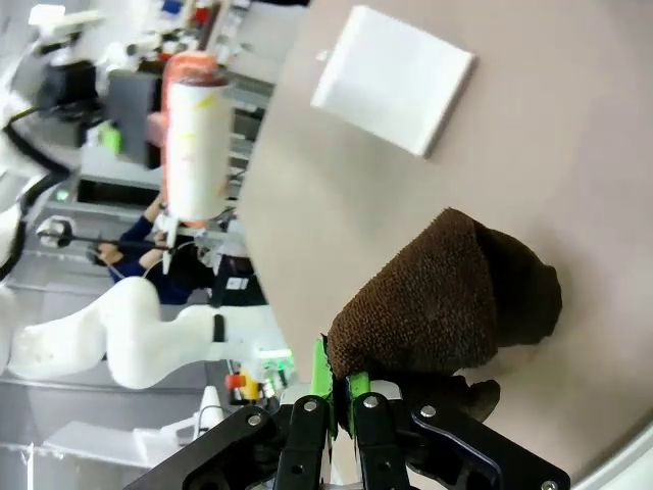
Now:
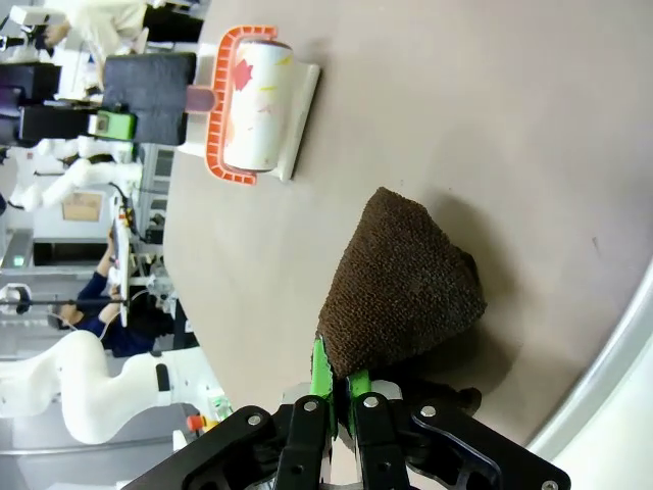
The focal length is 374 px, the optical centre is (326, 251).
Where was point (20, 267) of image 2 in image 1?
[63, 202]
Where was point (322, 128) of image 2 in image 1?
[469, 115]
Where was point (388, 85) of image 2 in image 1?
[547, 91]
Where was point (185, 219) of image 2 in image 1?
[272, 178]
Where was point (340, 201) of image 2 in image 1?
[482, 189]
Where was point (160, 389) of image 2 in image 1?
[214, 340]
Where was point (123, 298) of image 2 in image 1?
[169, 246]
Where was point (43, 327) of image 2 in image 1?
[78, 262]
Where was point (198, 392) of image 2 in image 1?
[250, 351]
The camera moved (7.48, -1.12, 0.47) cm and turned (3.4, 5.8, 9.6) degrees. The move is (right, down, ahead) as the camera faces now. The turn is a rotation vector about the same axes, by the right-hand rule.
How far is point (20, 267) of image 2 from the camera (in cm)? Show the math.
Match in image 1: (63, 202)
Lens distortion: too large to triangulate
Depth by eye: about 381.1 cm
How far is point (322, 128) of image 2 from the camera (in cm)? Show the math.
Match in image 1: (469, 115)
Lens distortion: too large to triangulate
Depth by eye: about 30.0 cm
